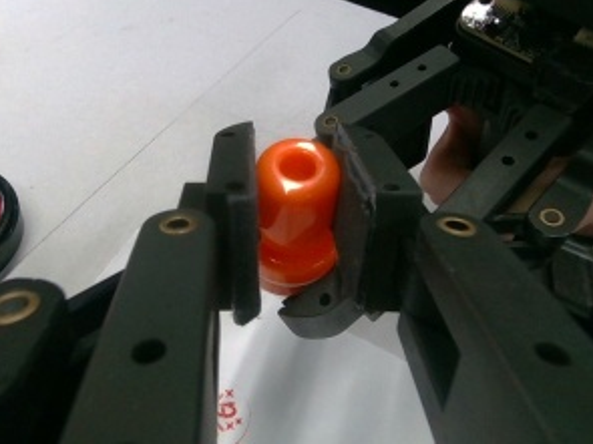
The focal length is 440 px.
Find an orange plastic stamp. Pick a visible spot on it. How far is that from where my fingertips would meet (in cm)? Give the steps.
Where the fingertips would meet: pixel (282, 184), depth ≈ 10.8 cm
Orange plastic stamp: pixel (296, 165), depth ≈ 10.0 cm
Ahead = object depth - fingertip depth = 10.0 - 10.8 = -0.8 cm
Right of the fingertips ≈ 0.3 cm
Down from the fingertips ≈ -0.4 cm
Straight-line distance = sqrt(ahead^2 + right^2 + down^2) = sqrt((-0.8)^2 + 0.3^2 + (-0.4)^2) = 0.9 cm
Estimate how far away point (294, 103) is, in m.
0.288
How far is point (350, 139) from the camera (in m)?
0.098
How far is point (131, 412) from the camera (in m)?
0.044
